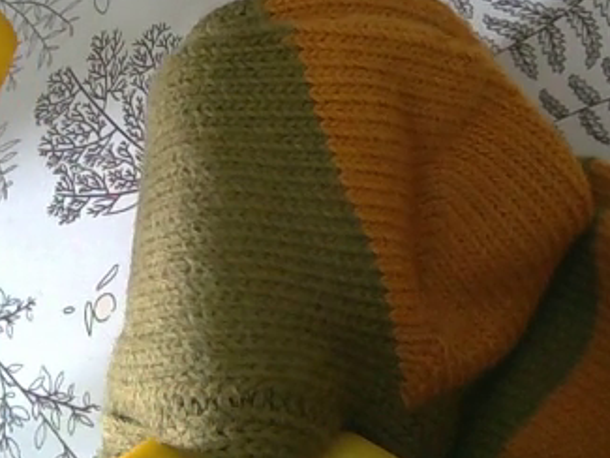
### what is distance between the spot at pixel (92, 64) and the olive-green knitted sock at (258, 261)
118 millimetres

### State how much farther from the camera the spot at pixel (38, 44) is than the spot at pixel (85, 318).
41 millimetres

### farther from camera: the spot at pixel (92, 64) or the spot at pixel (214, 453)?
The spot at pixel (92, 64)

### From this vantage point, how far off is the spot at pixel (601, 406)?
93 millimetres

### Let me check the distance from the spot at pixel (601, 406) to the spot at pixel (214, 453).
49 millimetres

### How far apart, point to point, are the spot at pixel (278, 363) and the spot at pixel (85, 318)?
86 millimetres

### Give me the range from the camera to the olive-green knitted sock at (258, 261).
83 millimetres

